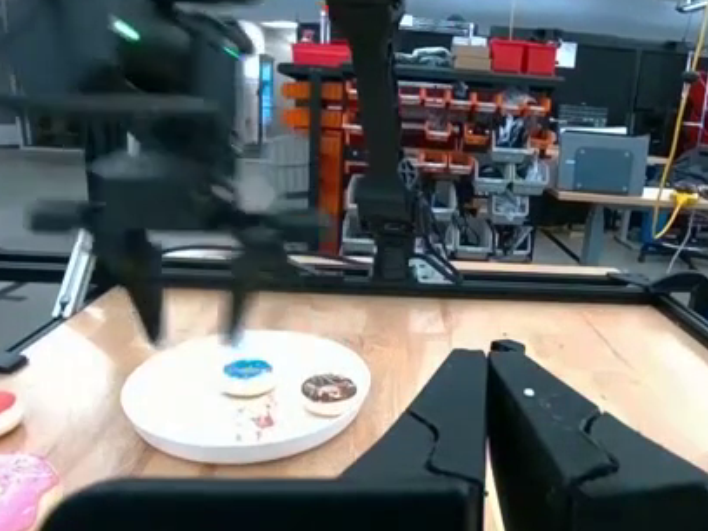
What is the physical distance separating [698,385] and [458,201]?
6.413ft

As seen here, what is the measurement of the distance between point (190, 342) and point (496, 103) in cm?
194.2

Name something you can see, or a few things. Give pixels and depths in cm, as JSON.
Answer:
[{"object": "tiny blue donut", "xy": [247, 373], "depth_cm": 49.3}, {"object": "tiny brown donut", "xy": [326, 392], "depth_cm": 47.0}]

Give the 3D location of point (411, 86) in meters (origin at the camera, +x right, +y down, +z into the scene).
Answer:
(0.242, -0.739, 2.310)

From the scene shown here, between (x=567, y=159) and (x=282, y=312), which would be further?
(x=567, y=159)

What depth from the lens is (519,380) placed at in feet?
0.266

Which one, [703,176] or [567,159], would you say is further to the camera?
[703,176]

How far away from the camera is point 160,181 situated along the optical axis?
31.5 centimetres

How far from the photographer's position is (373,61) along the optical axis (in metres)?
0.607

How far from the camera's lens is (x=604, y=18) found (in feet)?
15.104

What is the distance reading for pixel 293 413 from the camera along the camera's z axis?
444mm

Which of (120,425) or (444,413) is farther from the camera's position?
(120,425)

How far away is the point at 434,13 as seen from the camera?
15.812 feet

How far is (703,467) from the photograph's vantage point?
15.56 inches

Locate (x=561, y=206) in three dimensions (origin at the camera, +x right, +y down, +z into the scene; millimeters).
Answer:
(940, -269, 2455)

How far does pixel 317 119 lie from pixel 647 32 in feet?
11.703

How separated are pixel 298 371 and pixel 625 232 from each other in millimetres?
3301

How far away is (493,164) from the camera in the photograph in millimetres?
2345
